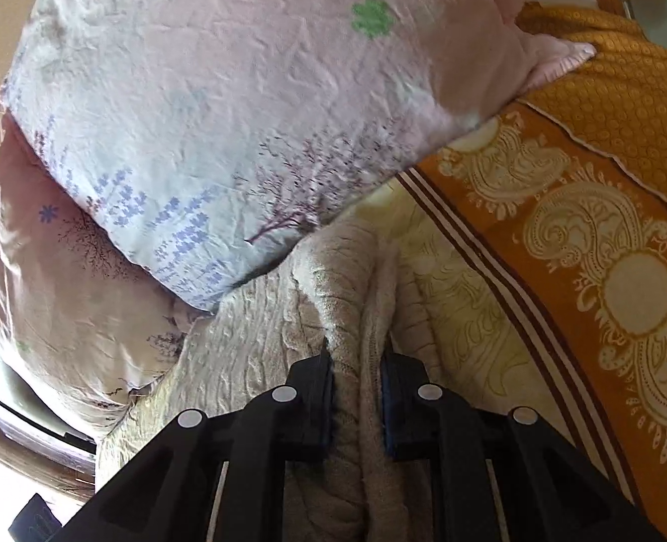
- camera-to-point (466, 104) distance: 17 cm
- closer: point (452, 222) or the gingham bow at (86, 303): no gingham bow in this image
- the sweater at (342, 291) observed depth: 13 cm
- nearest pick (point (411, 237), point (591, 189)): point (591, 189)
